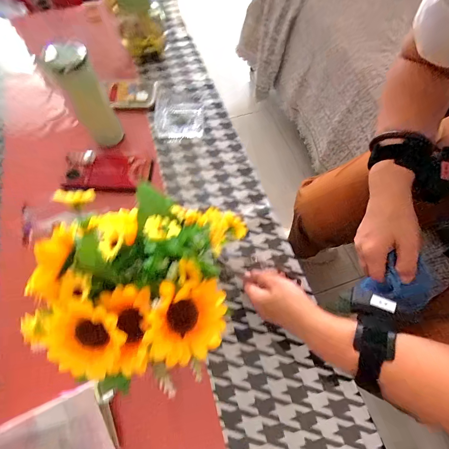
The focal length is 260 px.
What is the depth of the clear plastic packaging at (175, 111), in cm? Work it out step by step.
Opposite edges: (177, 89), (177, 140)
Real size ≈ 10.9 cm
Size in the image = 140 - 89 = 51 px
Depth = focal length × real size / size in the image = 260 × 10.9 / 51 = 55.6 cm
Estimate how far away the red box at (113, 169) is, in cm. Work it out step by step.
Opposite edges: (66, 169), (152, 173)
Real size ≈ 16.2 cm
Size in the image = √((152 - 66)² + (173 - 169)²) = 86 px
Depth = focal length × real size / size in the image = 260 × 16.2 / 86 = 49.0 cm
